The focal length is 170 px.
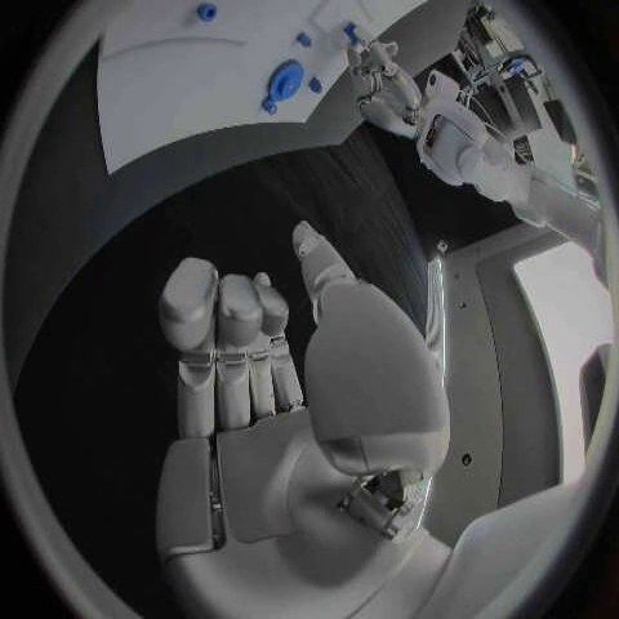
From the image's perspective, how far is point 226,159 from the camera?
0.873ft

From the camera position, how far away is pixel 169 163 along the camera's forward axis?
16.6 cm

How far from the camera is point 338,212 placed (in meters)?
1.083

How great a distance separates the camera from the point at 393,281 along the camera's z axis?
154.8 centimetres

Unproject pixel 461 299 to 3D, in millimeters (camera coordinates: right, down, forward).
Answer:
(2153, -103, 1816)

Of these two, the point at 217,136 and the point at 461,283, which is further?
the point at 461,283

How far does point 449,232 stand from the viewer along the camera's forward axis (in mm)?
2279

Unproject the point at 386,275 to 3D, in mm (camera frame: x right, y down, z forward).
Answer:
(737, -243, 1452)

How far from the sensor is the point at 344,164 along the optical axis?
123.4 centimetres

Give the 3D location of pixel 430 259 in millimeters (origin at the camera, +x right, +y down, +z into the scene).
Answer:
(2336, -733, 2690)

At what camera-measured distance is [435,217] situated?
2255mm

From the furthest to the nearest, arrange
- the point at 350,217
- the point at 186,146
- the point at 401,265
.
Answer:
1. the point at 401,265
2. the point at 350,217
3. the point at 186,146

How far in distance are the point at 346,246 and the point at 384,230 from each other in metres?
0.763

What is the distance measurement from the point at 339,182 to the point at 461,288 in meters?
2.182

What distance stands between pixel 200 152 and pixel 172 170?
0.050m

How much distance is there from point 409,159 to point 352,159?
4.631 ft

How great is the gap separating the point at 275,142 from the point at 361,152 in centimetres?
168.5

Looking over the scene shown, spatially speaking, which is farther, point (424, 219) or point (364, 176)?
point (424, 219)

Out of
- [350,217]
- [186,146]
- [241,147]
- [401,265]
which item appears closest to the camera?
[186,146]

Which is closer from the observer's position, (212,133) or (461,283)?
(212,133)

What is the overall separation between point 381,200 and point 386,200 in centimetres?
17.2

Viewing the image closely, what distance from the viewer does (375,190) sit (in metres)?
1.567

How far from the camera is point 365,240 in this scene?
4.171ft
